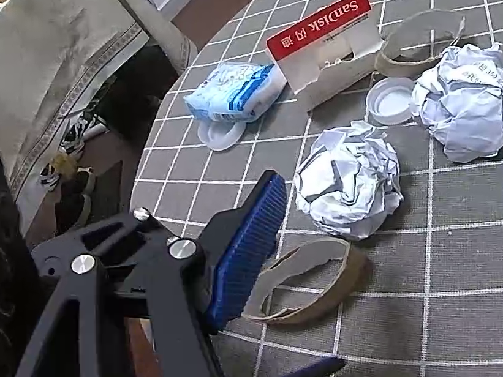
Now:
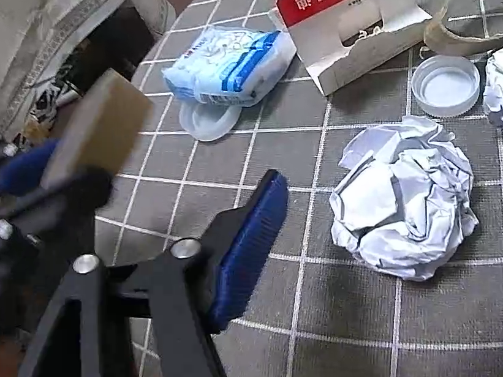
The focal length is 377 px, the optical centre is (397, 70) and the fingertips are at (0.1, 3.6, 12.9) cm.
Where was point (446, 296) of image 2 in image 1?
[380, 256]
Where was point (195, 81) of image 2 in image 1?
[209, 104]
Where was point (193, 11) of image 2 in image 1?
[209, 50]
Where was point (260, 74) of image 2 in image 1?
[258, 97]
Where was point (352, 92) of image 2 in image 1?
[329, 108]
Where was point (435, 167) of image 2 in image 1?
[361, 153]
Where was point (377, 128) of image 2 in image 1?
[332, 131]
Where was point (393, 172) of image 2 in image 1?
[333, 157]
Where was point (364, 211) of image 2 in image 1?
[314, 184]
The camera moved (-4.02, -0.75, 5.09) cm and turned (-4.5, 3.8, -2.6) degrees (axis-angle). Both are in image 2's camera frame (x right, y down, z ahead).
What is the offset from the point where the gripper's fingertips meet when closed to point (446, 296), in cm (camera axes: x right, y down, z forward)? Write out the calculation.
Same point in image 1: (380, 256)
Lens distortion: too large to triangulate
Estimated depth ≈ 11.8 cm
Right of the camera ≈ 1.8 cm
Down from the camera ≈ 8.2 cm
From the fingertips = (right, down, depth) - fingertips = (1.8, 8.2, 11.8) - (0.1, 3.6, 12.9) = (1.7, 4.6, -1.1) cm
Between the fingers? no
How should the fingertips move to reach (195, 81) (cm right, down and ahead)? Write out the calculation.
Same point in image 1: (209, 104)
Lens distortion: too large to triangulate
Estimated depth ≈ 18.2 cm
Right of the camera ≈ -10.9 cm
Down from the camera ≈ 0.6 cm
From the fingertips = (right, down, depth) - fingertips = (-10.9, 0.6, 18.2) - (0.1, 3.6, 12.9) = (-11.0, -3.0, 5.3) cm
Between the fingers? no
